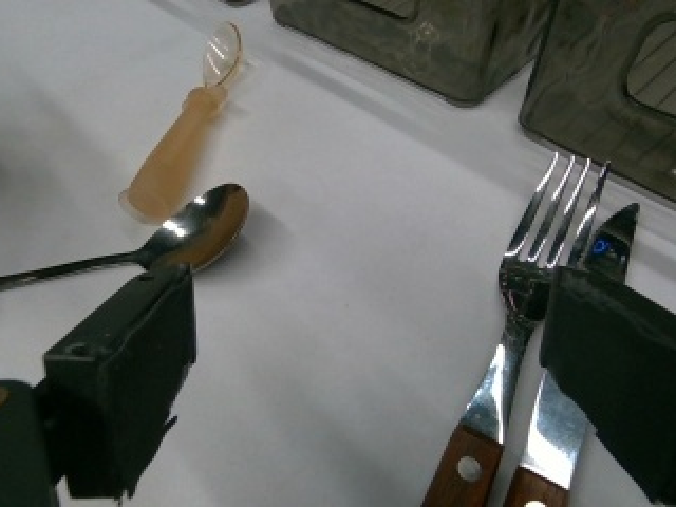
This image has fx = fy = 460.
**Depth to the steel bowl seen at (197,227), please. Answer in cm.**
Roughly 16.4cm

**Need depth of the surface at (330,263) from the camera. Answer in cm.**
Roughly 17.0cm

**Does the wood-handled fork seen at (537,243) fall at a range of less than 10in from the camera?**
Yes

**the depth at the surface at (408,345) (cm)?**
Roughly 14.8cm

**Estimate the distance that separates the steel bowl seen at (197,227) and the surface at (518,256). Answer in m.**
Roughly 0.115m

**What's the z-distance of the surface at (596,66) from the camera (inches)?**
Roughly 6.3in

